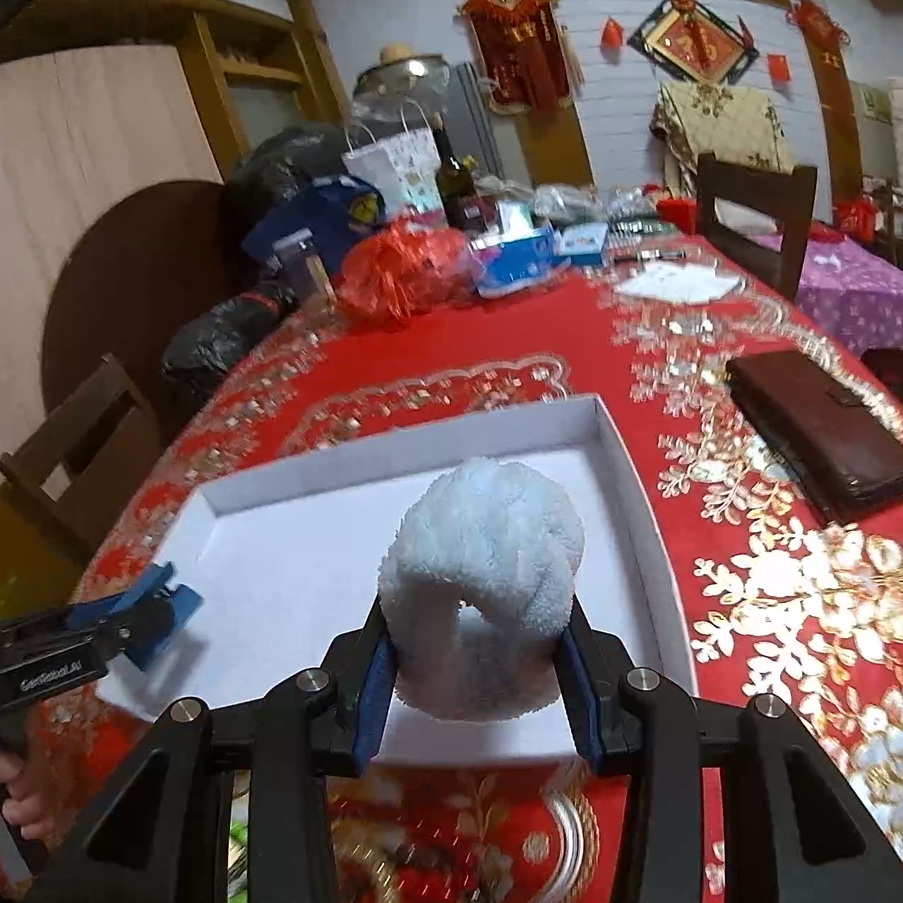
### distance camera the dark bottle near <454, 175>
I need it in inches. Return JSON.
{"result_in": 27.5}

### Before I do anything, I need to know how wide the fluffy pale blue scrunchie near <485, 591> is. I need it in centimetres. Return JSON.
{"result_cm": 4.4}

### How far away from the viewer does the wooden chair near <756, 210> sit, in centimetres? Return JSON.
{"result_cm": 49.5}

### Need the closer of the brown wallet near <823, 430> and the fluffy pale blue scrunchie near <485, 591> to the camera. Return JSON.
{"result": "fluffy pale blue scrunchie"}

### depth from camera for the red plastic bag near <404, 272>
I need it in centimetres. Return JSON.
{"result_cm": 56.7}

